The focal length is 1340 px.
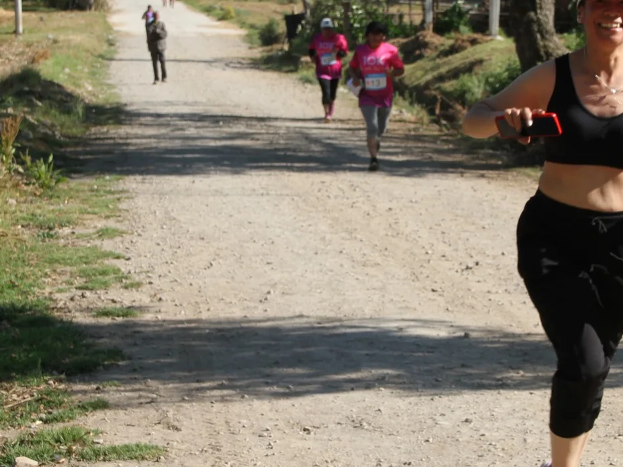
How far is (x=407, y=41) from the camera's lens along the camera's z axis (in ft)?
113

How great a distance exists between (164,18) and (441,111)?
127ft

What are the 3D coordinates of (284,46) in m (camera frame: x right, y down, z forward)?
(-0.84, -5.99, 43.64)

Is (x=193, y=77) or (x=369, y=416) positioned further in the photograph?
(x=193, y=77)

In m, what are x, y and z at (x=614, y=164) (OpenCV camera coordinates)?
(1.08, -0.25, 4.72)

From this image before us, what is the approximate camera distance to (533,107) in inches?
189

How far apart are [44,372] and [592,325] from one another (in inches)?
158

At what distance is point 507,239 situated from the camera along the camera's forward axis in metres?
12.0

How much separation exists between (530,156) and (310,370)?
1037cm

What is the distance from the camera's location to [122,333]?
343 inches

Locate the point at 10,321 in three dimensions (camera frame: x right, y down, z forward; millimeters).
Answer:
(-1947, 573, 8885)

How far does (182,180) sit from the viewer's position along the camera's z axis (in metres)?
15.8

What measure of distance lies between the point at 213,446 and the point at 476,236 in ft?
20.0

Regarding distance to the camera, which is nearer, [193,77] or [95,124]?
[95,124]

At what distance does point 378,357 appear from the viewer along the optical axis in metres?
8.00

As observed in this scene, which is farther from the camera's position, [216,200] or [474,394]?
[216,200]

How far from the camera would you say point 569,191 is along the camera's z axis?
4.77 m

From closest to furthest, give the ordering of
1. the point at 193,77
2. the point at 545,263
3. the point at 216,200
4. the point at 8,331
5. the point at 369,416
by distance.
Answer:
the point at 545,263 → the point at 369,416 → the point at 8,331 → the point at 216,200 → the point at 193,77

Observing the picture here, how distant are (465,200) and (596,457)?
8.28m

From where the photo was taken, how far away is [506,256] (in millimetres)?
11187

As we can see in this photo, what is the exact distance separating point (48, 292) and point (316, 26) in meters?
30.6

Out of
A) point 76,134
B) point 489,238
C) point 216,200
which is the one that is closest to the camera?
point 489,238

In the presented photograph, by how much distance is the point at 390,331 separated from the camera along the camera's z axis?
28.4 feet
